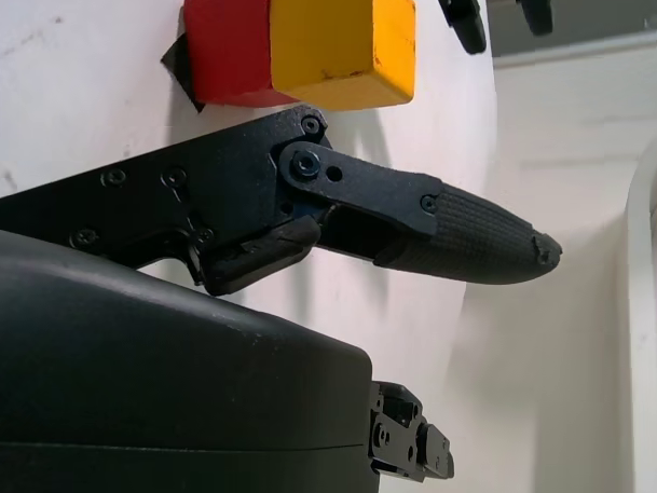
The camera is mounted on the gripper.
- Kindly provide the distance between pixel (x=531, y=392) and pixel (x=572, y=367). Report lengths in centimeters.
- 8 centimeters
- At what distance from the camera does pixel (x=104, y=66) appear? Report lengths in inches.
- 7 inches
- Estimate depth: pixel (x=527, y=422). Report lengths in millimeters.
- 673 millimeters
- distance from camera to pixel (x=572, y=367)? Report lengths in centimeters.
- 69 centimeters
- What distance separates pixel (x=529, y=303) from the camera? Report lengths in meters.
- 0.77 meters
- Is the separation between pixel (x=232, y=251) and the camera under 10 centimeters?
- Yes
